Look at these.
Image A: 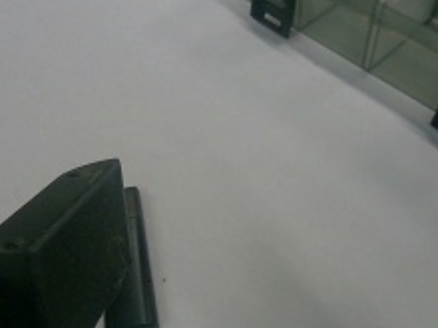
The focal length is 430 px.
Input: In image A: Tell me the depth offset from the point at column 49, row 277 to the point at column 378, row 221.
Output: ~0.101 m.
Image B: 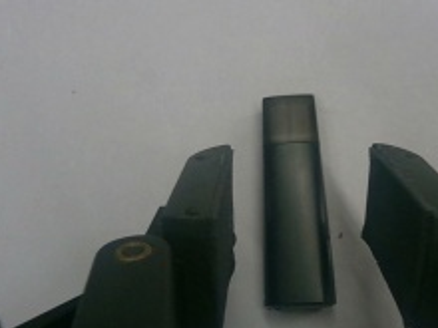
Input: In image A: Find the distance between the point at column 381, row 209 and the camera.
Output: ~0.175 m.
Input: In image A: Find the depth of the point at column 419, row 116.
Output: ~0.202 m.
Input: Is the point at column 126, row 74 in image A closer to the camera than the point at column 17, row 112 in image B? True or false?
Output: False.
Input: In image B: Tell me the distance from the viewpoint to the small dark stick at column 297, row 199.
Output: ~0.114 m.
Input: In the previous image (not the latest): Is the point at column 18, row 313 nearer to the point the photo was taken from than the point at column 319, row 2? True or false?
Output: True.
